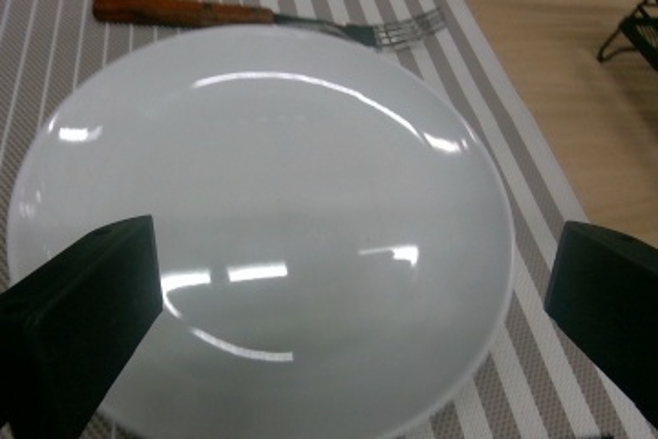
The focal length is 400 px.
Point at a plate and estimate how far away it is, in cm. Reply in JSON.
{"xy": [276, 165], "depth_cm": 19.2}
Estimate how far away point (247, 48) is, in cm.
21.0
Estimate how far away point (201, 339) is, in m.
0.15
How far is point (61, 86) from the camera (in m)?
0.20
